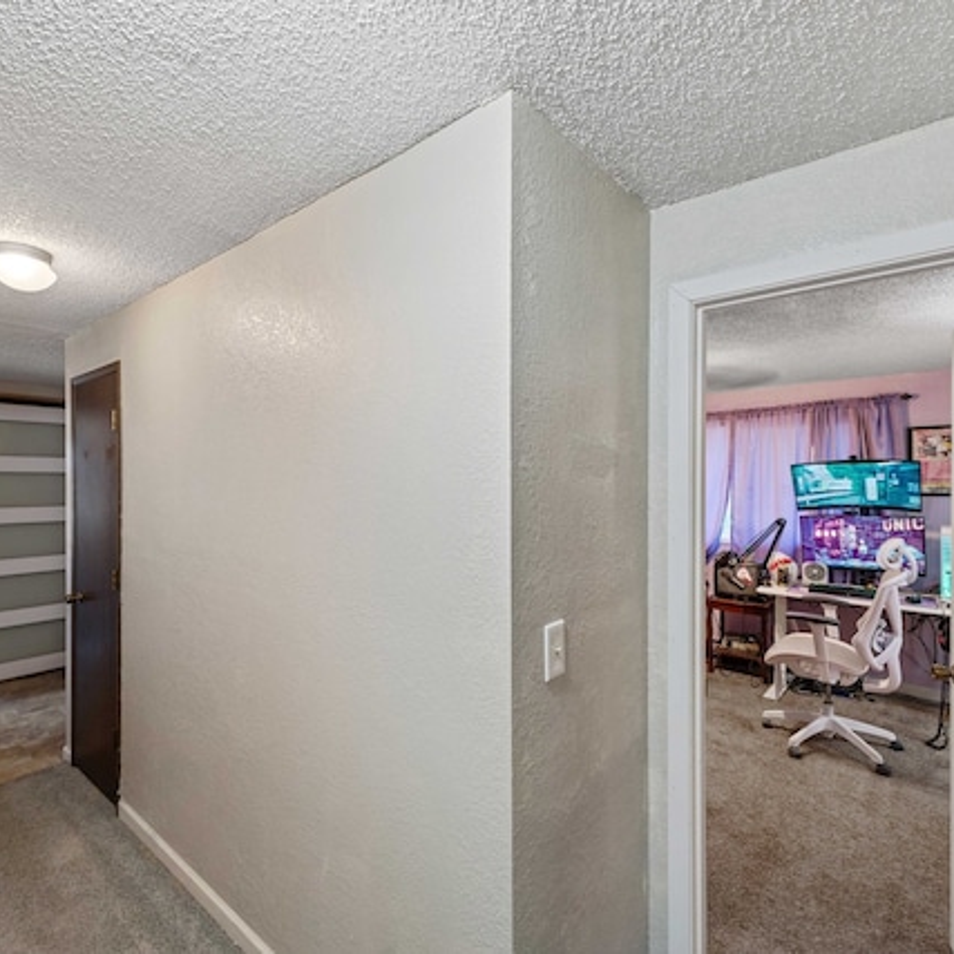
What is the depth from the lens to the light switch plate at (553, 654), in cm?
122.5
